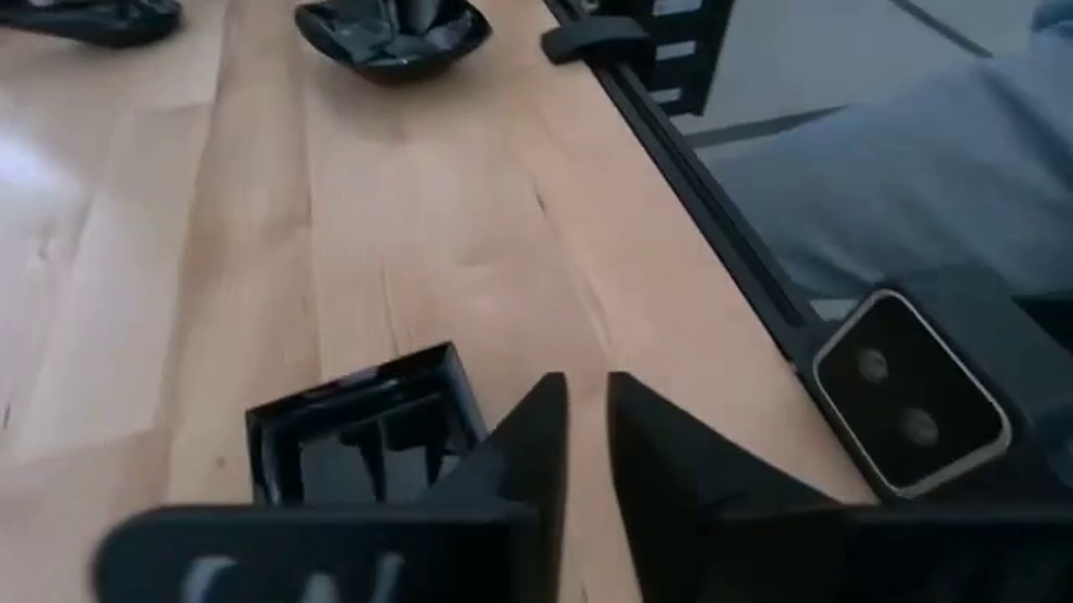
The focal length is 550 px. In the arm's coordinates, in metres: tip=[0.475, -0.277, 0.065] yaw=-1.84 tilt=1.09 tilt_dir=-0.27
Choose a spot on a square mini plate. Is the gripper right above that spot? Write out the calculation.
Square mini plate: at (362, 439)
Spot straight below the gripper: (577, 511)
Error right in the picture ≈ -0.062 m
Error up in the picture ≈ 0.016 m
Picture right, in the arm's axes = (cos(yaw), sin(yaw)) = (cos(-1.84), sin(-1.84)) = (-0.266, -0.964)
Picture up, in the arm's axes = (-sin(yaw), cos(yaw)) = (0.964, -0.266)
Move = error right × picture right + error up × picture up = -0.062 × (-0.266, -0.964) + 0.016 × (0.964, -0.266) = (0.032, 0.056) m
Target = tip + move = (0.475, -0.277) + (0.032, 0.056) = (0.507, -0.221) m
Length of the move = √(0.032² + 0.056²) = 0.064 m
Lined up (within 0.02 m)? 0.064 ≥ 0.02, so no
